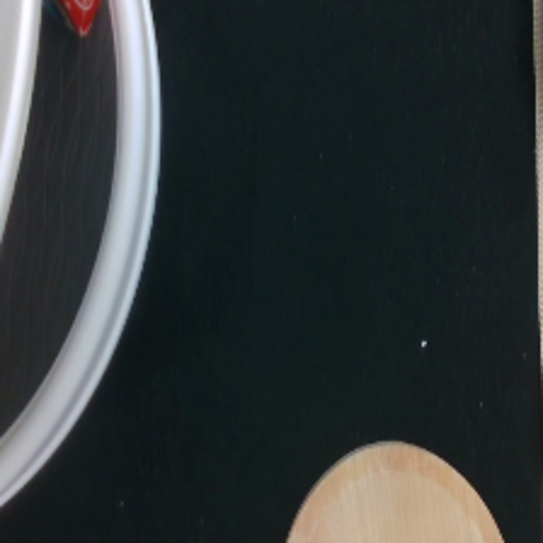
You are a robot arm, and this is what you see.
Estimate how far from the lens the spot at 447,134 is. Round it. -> 32 cm.
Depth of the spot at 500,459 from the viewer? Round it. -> 31 cm.
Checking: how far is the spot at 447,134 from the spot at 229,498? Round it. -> 17 cm.
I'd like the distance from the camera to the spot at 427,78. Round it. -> 32 cm.
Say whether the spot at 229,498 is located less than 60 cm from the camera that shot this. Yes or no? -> Yes.
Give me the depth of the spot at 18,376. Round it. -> 29 cm.
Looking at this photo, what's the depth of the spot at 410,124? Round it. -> 32 cm.
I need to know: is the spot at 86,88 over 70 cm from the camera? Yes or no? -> No.
